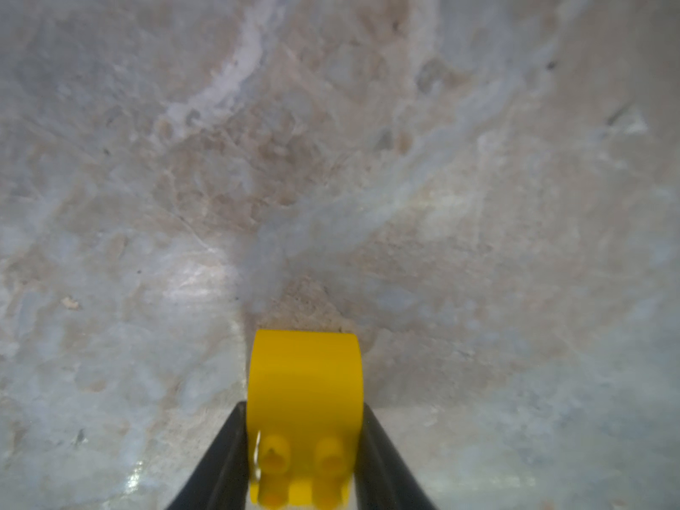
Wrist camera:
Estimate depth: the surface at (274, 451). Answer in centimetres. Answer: approx. 7.4 centimetres
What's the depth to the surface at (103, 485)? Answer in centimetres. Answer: approx. 10.9 centimetres
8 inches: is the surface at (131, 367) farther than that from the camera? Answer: nope
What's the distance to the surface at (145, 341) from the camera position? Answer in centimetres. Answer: approx. 8.5 centimetres
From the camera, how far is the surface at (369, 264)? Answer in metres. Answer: approx. 0.082 metres
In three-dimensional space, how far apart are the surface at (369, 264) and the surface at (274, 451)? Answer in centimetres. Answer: approx. 5.3 centimetres
